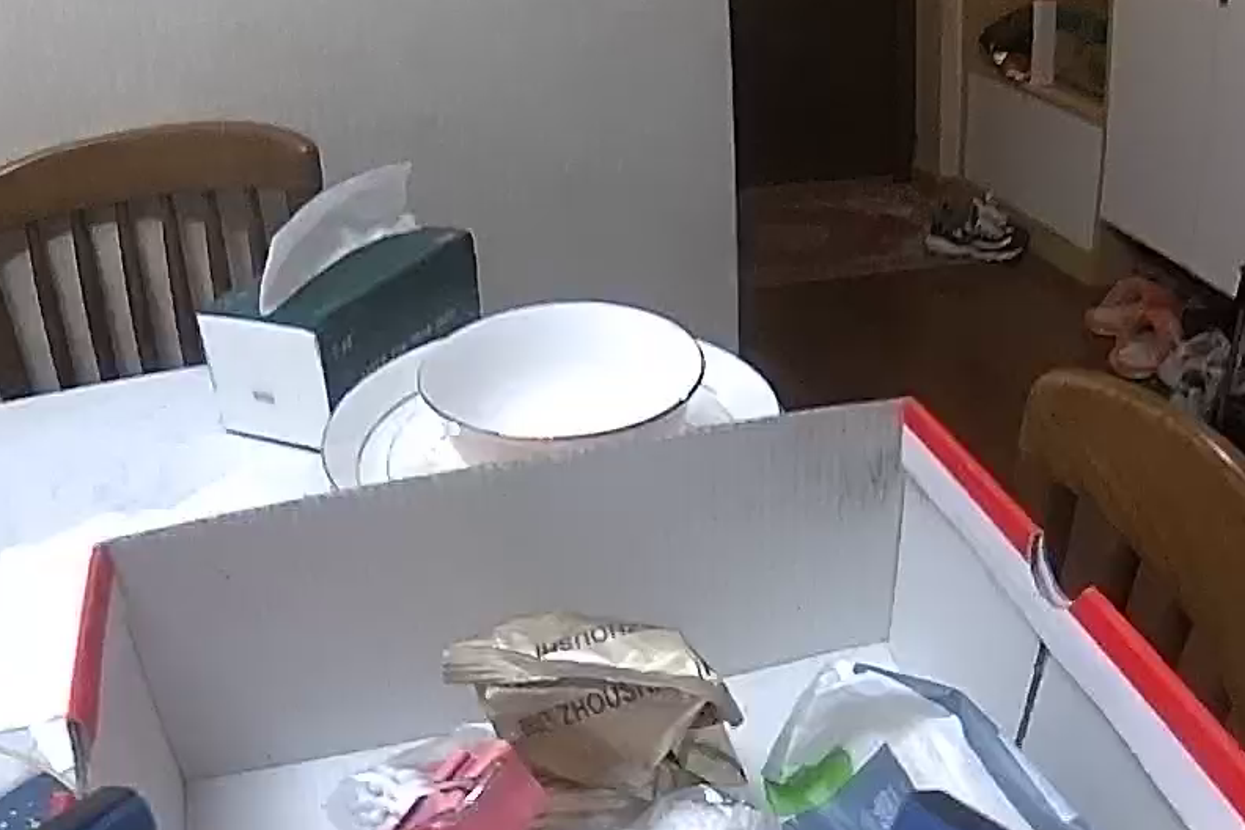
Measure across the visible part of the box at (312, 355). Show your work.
Real size ≈ 16.0 cm
Opposite edges: (216, 389), (479, 297)
Apparent size = √((479 − 216)² + (389 − 297)²) = 279 px
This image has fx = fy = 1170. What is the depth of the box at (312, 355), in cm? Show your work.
Distance = focal length × real size ÷ apparent size = 1170 × 16.0 ÷ 279 = 67.1 cm
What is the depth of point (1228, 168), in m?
1.908
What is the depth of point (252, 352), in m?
0.594
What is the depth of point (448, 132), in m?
1.293
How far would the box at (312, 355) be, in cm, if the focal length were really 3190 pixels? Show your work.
Distance = focal length × real size ÷ apparent size = 3190 × 16.0 ÷ 279 = 182.9 cm
